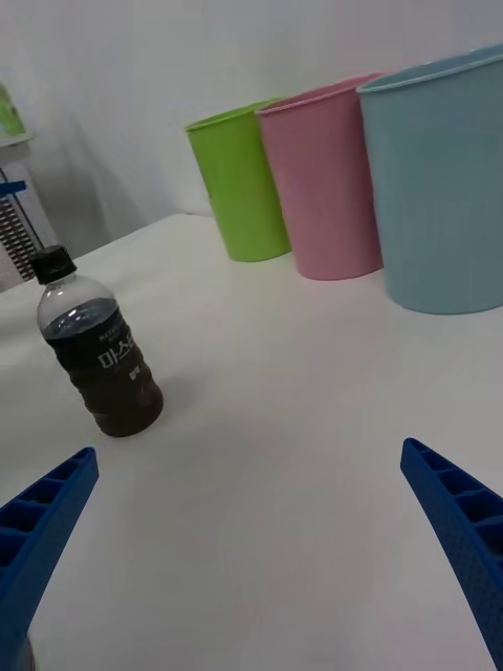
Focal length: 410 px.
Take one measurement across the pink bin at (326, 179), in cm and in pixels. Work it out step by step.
Real size ≈ 26.9 cm
Opposite edges: (318, 89), (357, 277)
Apparent size = √((357 − 318)² + (277 − 89)²) = 192 px
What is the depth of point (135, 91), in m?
1.017
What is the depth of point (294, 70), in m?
0.630
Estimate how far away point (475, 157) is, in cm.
34.1
